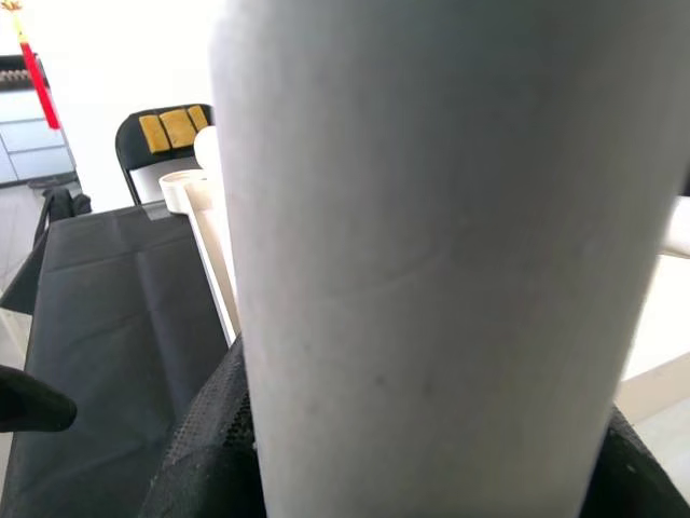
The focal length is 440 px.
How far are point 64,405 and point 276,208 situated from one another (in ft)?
0.783

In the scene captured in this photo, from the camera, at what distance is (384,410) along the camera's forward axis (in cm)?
5.3

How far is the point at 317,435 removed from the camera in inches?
2.25

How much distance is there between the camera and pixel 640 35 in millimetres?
37

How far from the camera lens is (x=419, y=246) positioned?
0.045 meters

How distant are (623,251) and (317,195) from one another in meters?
0.033

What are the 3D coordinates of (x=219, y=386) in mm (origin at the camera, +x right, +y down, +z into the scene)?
(-20, 21, 68)

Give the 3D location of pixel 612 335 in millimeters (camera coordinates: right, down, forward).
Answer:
(32, 10, 52)

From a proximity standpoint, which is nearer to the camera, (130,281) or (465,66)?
(465,66)

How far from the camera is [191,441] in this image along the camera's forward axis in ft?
0.205

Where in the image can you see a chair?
(163, 134)

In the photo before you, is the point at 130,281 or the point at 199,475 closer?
the point at 199,475

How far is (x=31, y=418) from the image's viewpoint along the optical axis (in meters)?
0.206

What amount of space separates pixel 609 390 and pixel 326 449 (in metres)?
0.038

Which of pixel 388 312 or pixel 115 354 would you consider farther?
pixel 115 354

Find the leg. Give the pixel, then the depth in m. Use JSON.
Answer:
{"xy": [431, 271], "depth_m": 0.046}

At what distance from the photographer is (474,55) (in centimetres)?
3.8

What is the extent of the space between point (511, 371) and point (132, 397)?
0.330 meters

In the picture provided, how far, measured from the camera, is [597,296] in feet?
0.158
